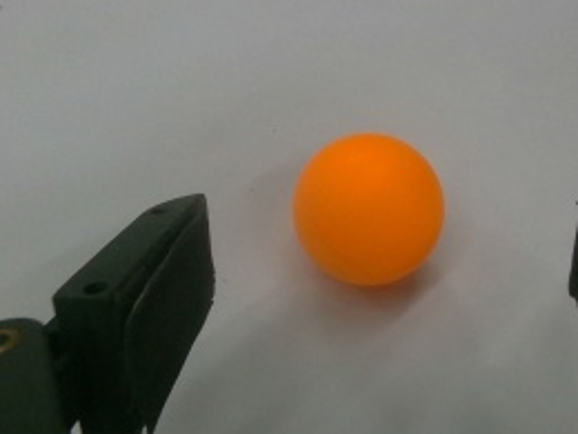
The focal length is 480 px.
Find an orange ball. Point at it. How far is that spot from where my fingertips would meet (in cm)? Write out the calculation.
Where the fingertips would meet: at (386, 223), depth ≈ 11.4 cm
Orange ball: at (367, 210), depth ≈ 11.3 cm
Ahead = object depth − fingertip depth = 11.3 − 11.4 = -0.1 cm
Right of the fingertips ≈ -0.4 cm
Down from the fingertips ≈ -0.3 cm
Distance = √(ahead² + right² + down²) = √((-0.1)² + (-0.4)² + (-0.3)²) = 0.5 cm
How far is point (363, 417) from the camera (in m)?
0.119
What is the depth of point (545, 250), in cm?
15.4
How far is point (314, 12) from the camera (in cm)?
21.1
